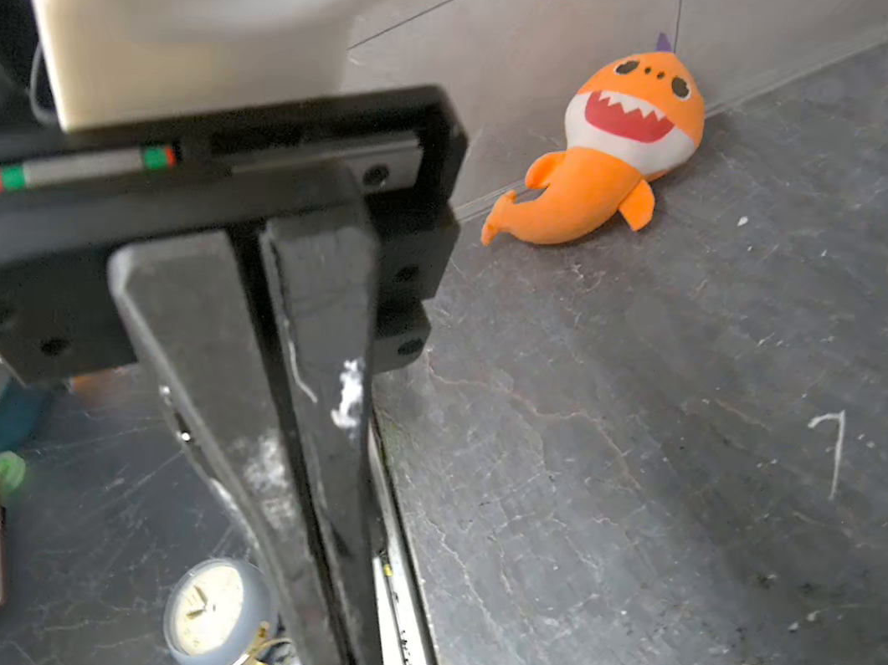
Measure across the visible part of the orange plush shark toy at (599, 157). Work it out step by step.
True size ≈ 10.7 cm
Edge pixels: (566, 133), (654, 199)
Size in the image = √((654 − 566)² + (199 − 133)²) = 110 px
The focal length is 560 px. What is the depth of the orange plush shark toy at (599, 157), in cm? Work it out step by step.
Depth = focal length × true size ÷ size in the image = 560 × 10.7 ÷ 110 = 54.5 cm
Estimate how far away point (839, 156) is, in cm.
52.7
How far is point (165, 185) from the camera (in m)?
0.10
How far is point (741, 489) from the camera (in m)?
0.41
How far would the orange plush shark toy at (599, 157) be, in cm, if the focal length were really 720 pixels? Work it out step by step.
Depth = focal length × true size ÷ size in the image = 720 × 10.7 ÷ 110 = 70.0 cm
